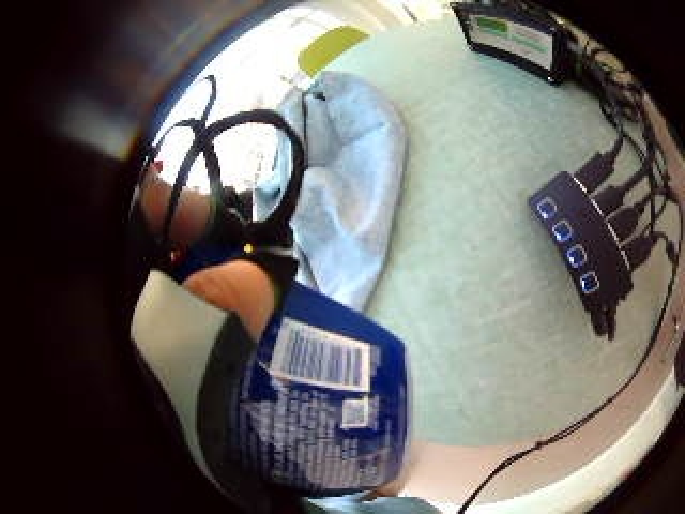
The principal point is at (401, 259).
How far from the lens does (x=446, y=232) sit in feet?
0.484

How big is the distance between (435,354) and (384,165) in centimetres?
18.8

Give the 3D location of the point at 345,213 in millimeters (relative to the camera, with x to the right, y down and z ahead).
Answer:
(-52, -43, 155)

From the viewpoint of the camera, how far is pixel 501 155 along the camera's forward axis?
0.119 meters

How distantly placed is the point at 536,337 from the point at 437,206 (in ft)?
0.476

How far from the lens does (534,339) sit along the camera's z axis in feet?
0.362

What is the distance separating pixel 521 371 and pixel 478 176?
0.180 m

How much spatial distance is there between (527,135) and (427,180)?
10.9cm

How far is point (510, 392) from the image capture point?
4.55 inches

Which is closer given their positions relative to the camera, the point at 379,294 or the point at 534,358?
the point at 534,358

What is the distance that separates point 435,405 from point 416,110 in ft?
1.119

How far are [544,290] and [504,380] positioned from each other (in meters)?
0.092

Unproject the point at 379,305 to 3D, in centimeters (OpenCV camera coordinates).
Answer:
(-2.3, 4.9, 18.4)

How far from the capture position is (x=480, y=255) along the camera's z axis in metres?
0.134

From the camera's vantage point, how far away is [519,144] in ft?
0.358

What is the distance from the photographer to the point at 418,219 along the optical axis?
0.523 ft

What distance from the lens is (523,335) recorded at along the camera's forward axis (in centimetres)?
11.6

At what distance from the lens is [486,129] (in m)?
0.121

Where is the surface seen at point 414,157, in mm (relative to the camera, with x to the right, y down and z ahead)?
(13, -103, 159)

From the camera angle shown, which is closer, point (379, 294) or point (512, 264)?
point (512, 264)

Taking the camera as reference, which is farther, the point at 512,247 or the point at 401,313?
the point at 401,313
